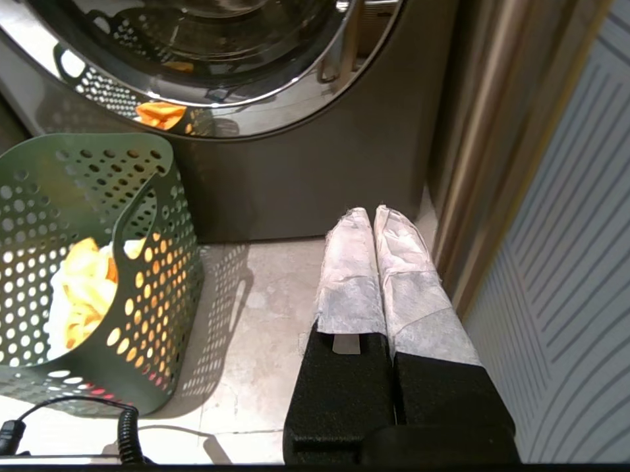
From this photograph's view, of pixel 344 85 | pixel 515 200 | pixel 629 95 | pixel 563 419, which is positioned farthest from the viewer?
pixel 344 85

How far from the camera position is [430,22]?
56.1 centimetres

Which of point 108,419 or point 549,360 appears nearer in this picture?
point 549,360

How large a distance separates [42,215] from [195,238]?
24.9 cm

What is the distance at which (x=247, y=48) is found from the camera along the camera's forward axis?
61.4 centimetres

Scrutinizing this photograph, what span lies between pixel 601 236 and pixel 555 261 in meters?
0.05

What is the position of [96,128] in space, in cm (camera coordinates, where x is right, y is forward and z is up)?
(-34.0, 67.9, 16.9)

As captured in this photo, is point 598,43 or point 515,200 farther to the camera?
point 515,200

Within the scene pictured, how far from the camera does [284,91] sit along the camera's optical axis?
2.019 feet

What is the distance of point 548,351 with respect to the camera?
281 millimetres

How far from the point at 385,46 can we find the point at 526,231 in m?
0.37

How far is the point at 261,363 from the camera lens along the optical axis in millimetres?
756

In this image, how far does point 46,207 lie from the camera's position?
29.15 inches

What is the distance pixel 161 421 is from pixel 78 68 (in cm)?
54.9

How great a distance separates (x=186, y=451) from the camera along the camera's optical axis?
0.67 meters

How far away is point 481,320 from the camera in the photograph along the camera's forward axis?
42.7cm

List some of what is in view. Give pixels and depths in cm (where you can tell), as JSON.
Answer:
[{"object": "basket", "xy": [12, 217], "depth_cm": 68.1}, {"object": "coiled cable", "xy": [124, 434]}]

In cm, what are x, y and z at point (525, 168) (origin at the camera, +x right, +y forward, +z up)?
(15.8, 31.1, 5.1)
